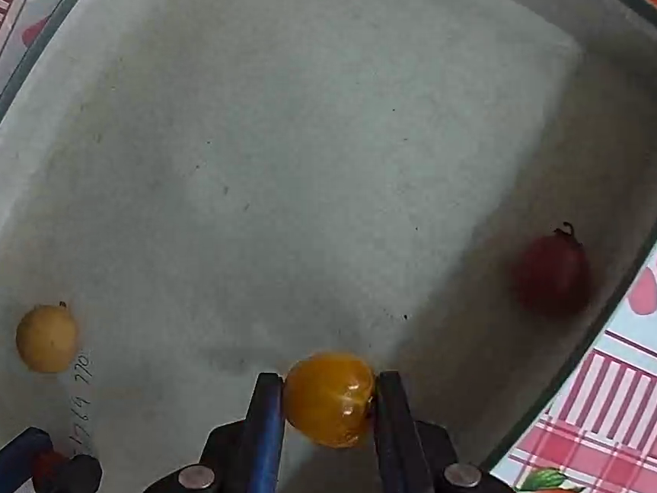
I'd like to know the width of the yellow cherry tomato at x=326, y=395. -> 2.1 cm wide.
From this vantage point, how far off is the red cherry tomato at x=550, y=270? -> The camera is 11.6 cm from the red cherry tomato at x=550, y=270.
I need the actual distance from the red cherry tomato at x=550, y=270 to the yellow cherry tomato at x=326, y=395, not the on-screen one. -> It comes to 6.7 cm.
